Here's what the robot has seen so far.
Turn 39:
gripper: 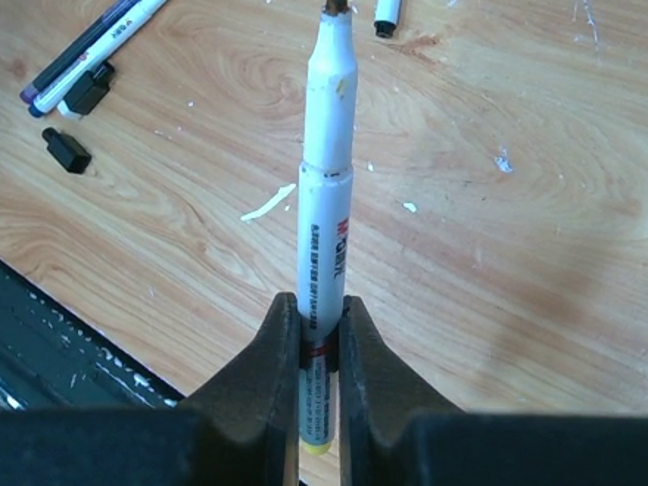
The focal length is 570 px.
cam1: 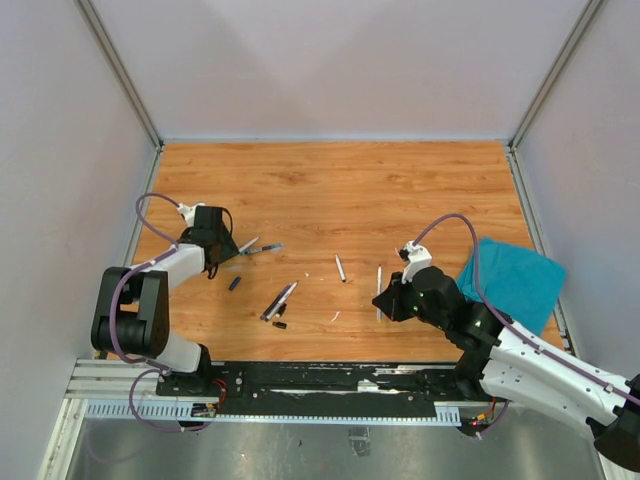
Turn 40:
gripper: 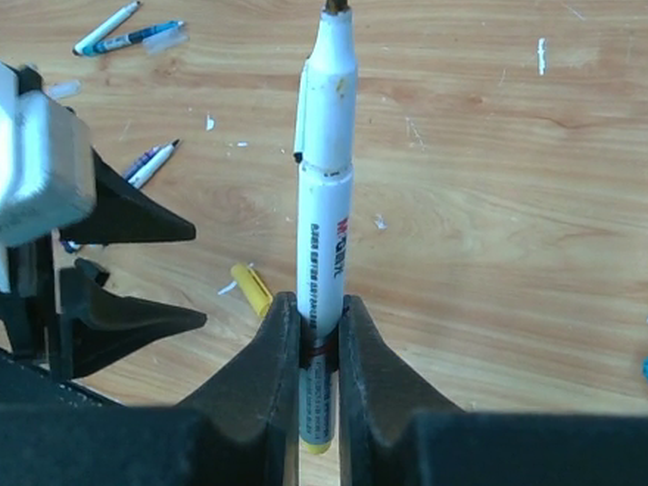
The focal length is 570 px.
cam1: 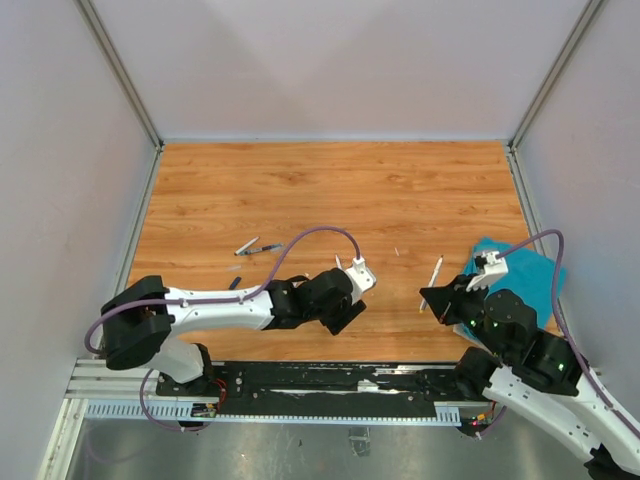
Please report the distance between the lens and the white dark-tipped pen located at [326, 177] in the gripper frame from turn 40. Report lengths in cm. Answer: approximately 10.0 cm
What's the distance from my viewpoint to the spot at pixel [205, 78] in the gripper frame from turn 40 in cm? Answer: approximately 47.8 cm
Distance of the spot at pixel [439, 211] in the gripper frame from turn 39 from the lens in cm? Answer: approximately 24.5 cm
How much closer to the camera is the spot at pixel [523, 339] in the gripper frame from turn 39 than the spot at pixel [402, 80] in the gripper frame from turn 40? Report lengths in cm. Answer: 16.3 cm
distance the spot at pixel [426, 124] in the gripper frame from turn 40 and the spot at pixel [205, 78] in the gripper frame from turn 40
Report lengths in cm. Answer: approximately 20.5 cm
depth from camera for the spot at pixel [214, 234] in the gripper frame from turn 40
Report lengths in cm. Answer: approximately 42.7 cm
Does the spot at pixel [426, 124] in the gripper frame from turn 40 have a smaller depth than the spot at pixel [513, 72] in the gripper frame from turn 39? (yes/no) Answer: no
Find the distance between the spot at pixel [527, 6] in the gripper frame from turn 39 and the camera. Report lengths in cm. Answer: approximately 23.1 cm
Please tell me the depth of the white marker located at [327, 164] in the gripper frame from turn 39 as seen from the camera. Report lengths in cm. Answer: approximately 9.8 cm
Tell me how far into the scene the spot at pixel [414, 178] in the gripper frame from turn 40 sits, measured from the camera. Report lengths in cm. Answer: approximately 36.7 cm
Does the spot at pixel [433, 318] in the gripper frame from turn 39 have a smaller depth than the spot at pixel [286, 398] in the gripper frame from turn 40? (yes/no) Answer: no
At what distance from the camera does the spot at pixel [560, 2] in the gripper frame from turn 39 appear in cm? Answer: approximately 22.6 cm
